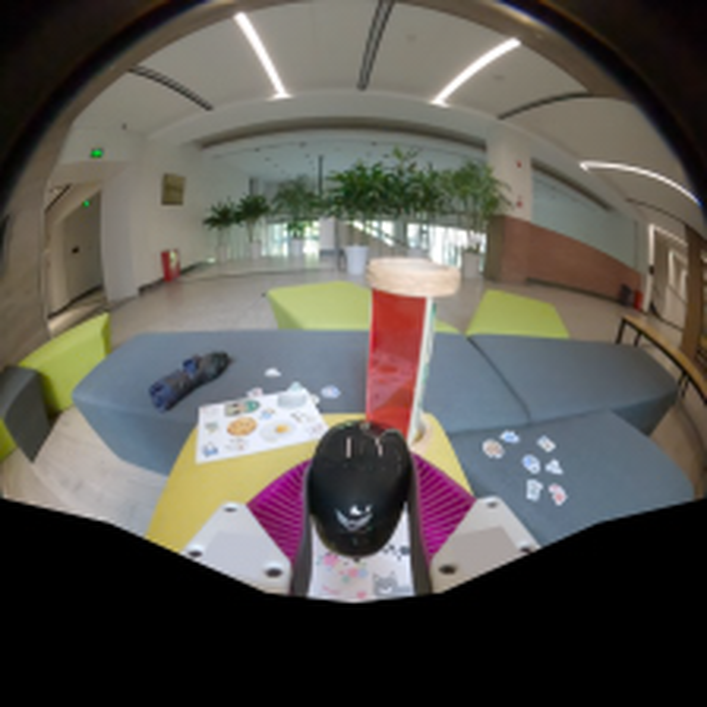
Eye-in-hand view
What's the distance between the surface at x=244, y=153 and the surface at x=137, y=339 in metres?
=> 6.93 meters
Say the depth of the surface at x=430, y=194. (Unit: metres)
=> 3.41 meters
Measure the straight-line distance from the surface at x=279, y=509 to the surface at x=430, y=320. (Unit: metres)
=> 0.23 meters
What is the true 3D distance from the surface at x=430, y=194 to the surface at x=241, y=323 in metres?
=> 3.15 meters
I wonder if the surface at x=241, y=323 is further away from the camera than the surface at x=279, y=509. Answer yes or no.
=> Yes
From this vantage point, how far off is the surface at x=579, y=285 in metres?
=> 4.24 meters
